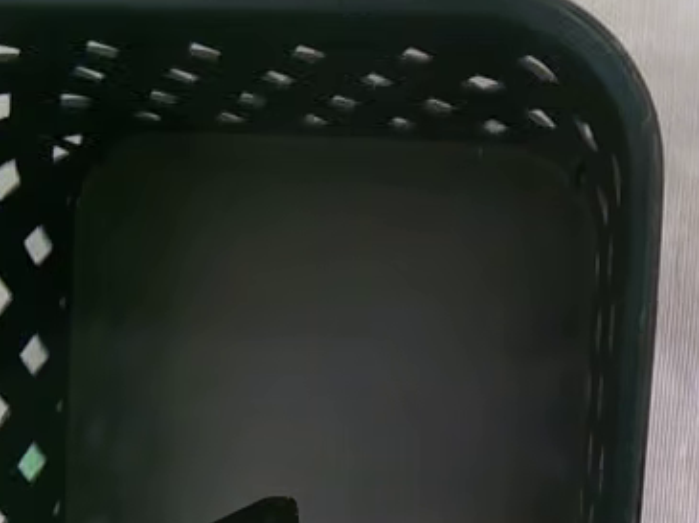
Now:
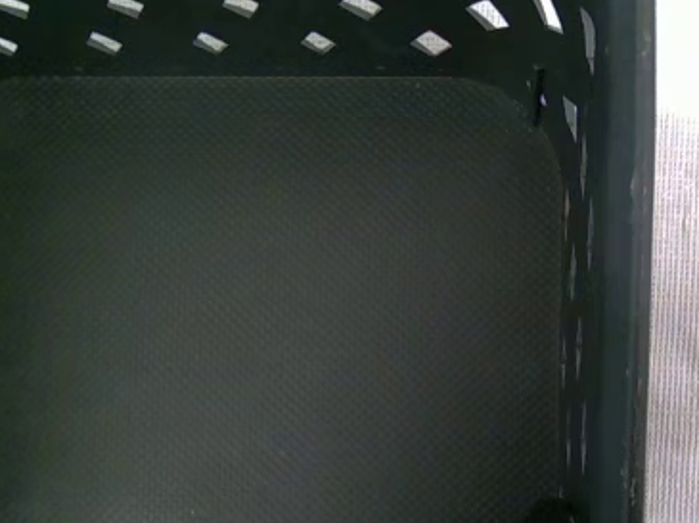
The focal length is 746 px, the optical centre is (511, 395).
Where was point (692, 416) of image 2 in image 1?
[678, 422]
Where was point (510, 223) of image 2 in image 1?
[534, 263]
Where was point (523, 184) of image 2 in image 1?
[545, 231]
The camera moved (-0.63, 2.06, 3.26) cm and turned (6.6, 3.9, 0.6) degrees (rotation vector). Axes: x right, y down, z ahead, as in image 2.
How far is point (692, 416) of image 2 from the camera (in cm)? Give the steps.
In image 1: (678, 422)
Lens distortion: small
Without the rotation = (678, 422) rotated by (-6.6, -3.9, -0.6) degrees = (628, 506)
Disparity in y = 506 - 416 = 90 px
Pixels from centre = 506 - 395 = 111 px
Depth = (focal length * move down - pixels from centre * move ahead) / disparity = (746 * 2.06 - 111 * 3.26) / 90 = (1536.76 - 361.86) / 90 = 1174.9 / 90 = 13.1 cm
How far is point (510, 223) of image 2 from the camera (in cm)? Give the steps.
In image 1: (534, 263)
Lens distortion: small
Without the rotation = (534, 263) rotated by (-6.6, -3.9, -0.6) degrees = (482, 350)
Disparity in y = 350 - 223 = 127 px
Pixels from centre = 350 - 395 = -45 px
Depth = (focal length * move down - pixels from centre * move ahead) / disparity = (746 * 2.06 - (-45) * 3.26) / 127 = (1536.76 - (-146.7)) / 127 = 1683.46 / 127 = 13.3 cm
